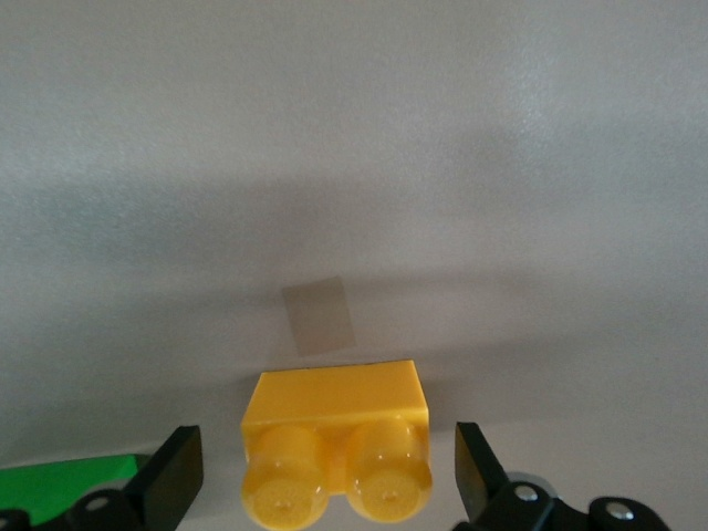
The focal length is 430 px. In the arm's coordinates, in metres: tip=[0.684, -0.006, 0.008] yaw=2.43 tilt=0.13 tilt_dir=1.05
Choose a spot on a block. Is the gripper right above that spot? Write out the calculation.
Block: at (334, 444)
Spot straight below the gripper: (330, 432)
Gap right in the image ≈ 0.002 m
Gap up in the image ≈ 0.004 m
Image right, in the arm's axes = (cos(yaw), sin(yaw)) = (cos(2.43), sin(2.43)) = (-0.757, 0.653)
Image up, in the arm's axes = (-sin(yaw), cos(yaw)) = (-0.653, -0.757)
Move = gap right × image right + gap up × image up = 0.002 × (-0.757, 0.653) + 0.004 × (-0.653, -0.757) = (-0.004, -0.002) m
New position = tip + move = (0.684, -0.006) + (-0.004, -0.002) = (0.680, -0.008) m
Length of the move = √((-0.004)² + (-0.002)²) = 0.004 m
Lined up (within 0.02 m)? 0.004 < 0.02, so yes
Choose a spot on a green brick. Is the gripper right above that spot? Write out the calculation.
Green brick: at (66, 487)
Spot straight below the gripper: (330, 432)
Gap right in the image ≈ -0.109 m
Gap up in the image ≈ -0.025 m
Image right, in the arm's axes = (cos(yaw), sin(yaw)) = (cos(2.43), sin(2.43)) = (-0.757, 0.653)
Image up, in the arm's axes = (-sin(yaw), cos(yaw)) = (-0.653, -0.757)
Move = gap right × image right + gap up × image up = -0.109 × (-0.757, 0.653) + (-0.025) × (-0.653, -0.757) = (0.099, -0.052) m
New position = tip + move = (0.684, -0.006) + (0.099, -0.052) = (0.783, -0.058) m
Length of the move = √(0.099² + (-0.052)²) = 0.112 m
Lined up (within 0.02 m)? 0.112 ≥ 0.02, so no
